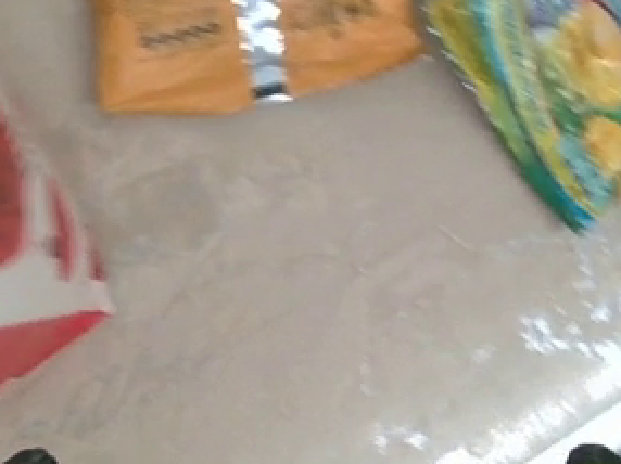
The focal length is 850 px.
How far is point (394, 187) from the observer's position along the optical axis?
0.419m

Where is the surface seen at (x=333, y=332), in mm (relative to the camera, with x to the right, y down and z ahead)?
(11, 48, 413)

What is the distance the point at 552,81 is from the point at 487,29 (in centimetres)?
4.1

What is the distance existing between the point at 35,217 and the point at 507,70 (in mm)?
241

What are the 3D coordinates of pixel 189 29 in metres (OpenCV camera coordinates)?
(-0.055, -0.092, 0.381)

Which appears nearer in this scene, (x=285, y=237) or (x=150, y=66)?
(x=150, y=66)

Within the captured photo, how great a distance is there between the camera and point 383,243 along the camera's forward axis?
1.369 feet

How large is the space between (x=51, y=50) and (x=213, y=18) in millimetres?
81

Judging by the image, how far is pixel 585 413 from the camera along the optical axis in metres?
0.430

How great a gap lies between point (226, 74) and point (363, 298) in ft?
0.413

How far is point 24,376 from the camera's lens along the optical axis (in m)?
0.391

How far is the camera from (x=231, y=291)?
40.6 centimetres

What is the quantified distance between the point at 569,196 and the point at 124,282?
0.217m

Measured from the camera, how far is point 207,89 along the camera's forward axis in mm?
394

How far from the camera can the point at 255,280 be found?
408mm

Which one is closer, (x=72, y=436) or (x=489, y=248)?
(x=72, y=436)

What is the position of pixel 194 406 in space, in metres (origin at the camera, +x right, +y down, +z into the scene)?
(-0.055, 0.082, 0.402)

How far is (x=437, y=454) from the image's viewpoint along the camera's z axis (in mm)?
419

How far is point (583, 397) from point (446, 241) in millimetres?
105

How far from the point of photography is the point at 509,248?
0.427 meters

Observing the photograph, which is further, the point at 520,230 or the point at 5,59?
the point at 520,230
